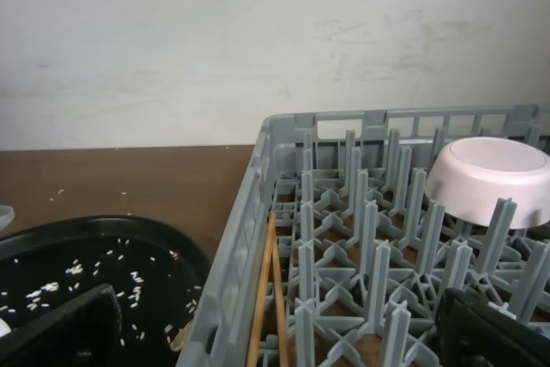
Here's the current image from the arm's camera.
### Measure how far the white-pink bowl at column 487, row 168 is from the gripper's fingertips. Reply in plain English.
My estimate: 28.9 cm.

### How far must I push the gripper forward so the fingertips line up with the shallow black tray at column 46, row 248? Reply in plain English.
About 25.6 cm.

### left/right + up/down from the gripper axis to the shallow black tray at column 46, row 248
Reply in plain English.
Move 27.8 cm left and 16.7 cm down.

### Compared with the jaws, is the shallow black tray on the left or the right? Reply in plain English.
That's left.

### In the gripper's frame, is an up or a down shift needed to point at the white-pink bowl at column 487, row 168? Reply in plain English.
Move down.

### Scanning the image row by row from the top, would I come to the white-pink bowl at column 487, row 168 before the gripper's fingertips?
Yes.

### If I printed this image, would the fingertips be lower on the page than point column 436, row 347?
No.

